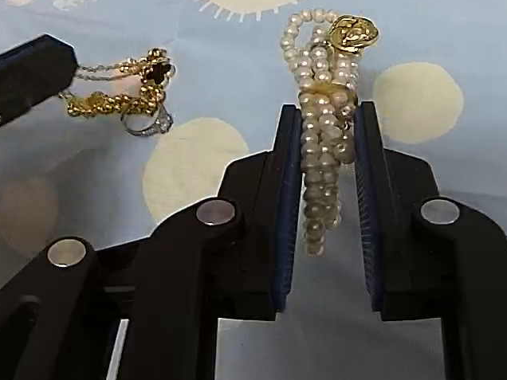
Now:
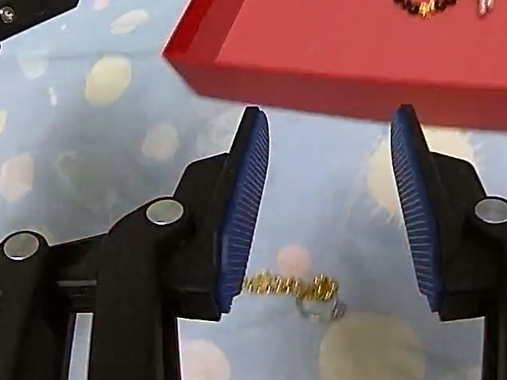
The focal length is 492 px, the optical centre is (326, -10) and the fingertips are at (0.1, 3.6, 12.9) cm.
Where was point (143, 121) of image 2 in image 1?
out of view
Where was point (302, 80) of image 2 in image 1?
out of view
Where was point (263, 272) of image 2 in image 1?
[93, 94]
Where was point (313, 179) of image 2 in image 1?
out of view
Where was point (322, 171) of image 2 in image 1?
out of view
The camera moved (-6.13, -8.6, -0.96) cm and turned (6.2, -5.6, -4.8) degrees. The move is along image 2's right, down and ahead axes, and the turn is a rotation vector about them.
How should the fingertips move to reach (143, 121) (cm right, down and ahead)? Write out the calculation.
In image 1: out of view, so can't triangulate
Depth: about 32.1 cm
Right of the camera: about -12.9 cm
Down from the camera: about 9.2 cm
From the fingertips = (right, down, depth) - fingertips = (-12.9, 9.2, 32.1) - (0.1, 3.6, 12.9) = (-13.0, 5.6, 19.2) cm
Between the fingers? no
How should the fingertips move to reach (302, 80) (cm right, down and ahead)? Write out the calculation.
In image 1: out of view, so can't triangulate
Depth: about 26.2 cm
Right of the camera = (x - centre x) * depth / focal length = (302 - 326) * 26.2 / 492 = -1.3 cm
Down from the camera = (y - centre y) * depth / focal length = (80 - (-10)) * 26.2 / 492 = 4.8 cm
From the fingertips = (right, down, depth) - fingertips = (-1.3, 4.8, 26.2) - (0.1, 3.6, 12.9) = (-1.4, 1.2, 13.3) cm
Between the fingers? no
